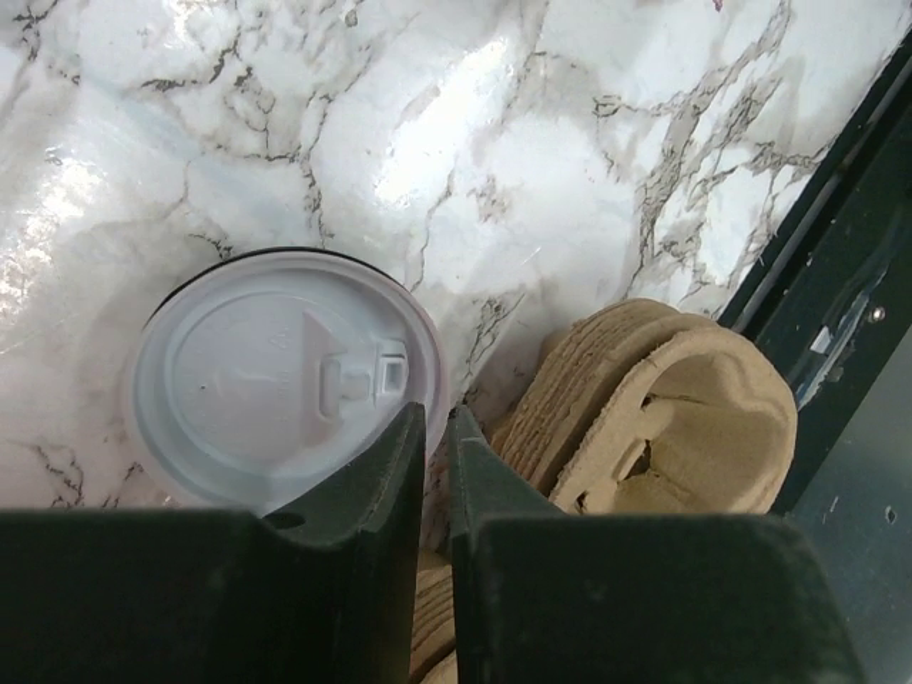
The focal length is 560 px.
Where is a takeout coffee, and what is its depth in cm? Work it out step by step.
Position in the image: (271, 378)
Edges: (130, 429), (431, 323)
Apparent span = √((431 - 130)² + (429 - 323)²) = 319 px
Actual span ≈ 9.5 cm
Depth = focal length × actual span / apparent span = 560 × 9.5 / 319 = 16.7 cm
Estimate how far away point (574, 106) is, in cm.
21.0
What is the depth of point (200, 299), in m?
0.161
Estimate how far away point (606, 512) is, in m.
0.241
